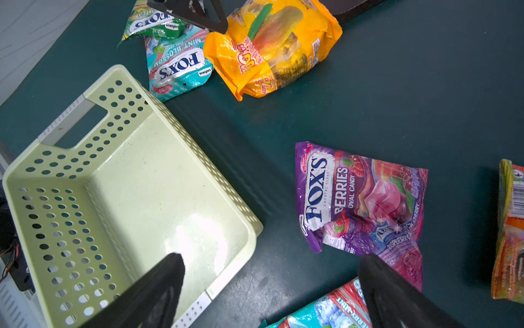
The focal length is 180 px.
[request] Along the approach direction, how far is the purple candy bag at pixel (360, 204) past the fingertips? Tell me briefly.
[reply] 0.094m in the pointing direction.
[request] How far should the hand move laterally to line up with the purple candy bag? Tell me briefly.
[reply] Probably 0.097m right.
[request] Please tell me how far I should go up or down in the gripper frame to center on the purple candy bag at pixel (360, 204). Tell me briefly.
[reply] You'd move 0.039m down.
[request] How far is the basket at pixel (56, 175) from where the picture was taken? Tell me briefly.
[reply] About 0.286m from the camera.
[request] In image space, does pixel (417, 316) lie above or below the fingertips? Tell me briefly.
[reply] In the picture, pixel (417, 316) is below the fingertips.
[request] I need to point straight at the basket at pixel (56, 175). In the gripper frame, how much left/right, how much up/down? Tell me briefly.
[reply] It's 0.332m left and 0.061m down in the gripper's frame.
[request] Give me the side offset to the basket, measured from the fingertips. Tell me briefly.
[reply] I'd say 0.332m left.
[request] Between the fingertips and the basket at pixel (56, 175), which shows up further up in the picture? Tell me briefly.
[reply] In the picture, the basket at pixel (56, 175) appears further up.
